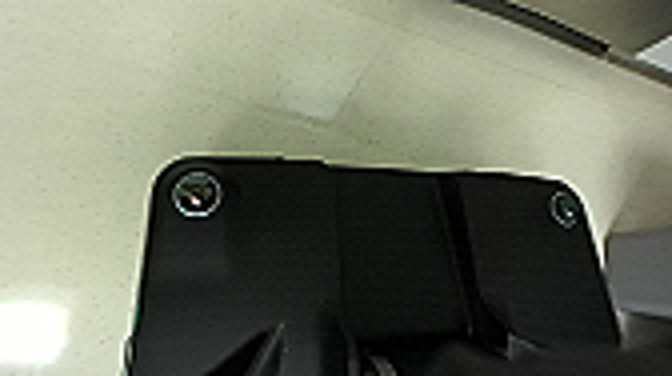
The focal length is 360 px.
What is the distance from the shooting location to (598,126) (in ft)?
3.419

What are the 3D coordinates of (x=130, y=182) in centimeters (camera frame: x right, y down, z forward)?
(-38.9, -1.2, 68.7)

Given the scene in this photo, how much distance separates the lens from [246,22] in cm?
82.6

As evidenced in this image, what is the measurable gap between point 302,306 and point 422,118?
0.620 meters

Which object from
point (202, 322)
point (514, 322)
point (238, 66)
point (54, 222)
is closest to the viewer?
point (202, 322)

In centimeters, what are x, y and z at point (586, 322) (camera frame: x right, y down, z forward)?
(36.0, 19.3, 52.2)

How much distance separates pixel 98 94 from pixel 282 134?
0.363 metres

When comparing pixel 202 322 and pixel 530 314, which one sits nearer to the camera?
pixel 202 322

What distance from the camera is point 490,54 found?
0.992m

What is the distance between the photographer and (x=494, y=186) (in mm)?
548

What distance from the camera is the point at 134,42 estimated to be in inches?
29.52

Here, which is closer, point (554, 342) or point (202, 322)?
point (202, 322)

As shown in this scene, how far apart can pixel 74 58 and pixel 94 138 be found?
0.567 ft

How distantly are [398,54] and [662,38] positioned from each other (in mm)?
741

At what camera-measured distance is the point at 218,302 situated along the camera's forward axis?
0.408 metres

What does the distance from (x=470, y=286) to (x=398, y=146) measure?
435mm

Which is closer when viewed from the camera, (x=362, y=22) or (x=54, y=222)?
(x=54, y=222)

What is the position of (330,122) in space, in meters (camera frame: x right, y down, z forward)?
(-0.013, -0.151, 0.826)

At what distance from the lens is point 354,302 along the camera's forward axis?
18.25 inches

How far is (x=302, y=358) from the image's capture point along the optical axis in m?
0.400

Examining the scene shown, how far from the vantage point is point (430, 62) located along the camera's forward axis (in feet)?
3.069

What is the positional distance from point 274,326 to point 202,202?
16.5cm

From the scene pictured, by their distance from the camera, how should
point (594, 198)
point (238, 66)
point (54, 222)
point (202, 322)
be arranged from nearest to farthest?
point (202, 322) < point (54, 222) < point (238, 66) < point (594, 198)
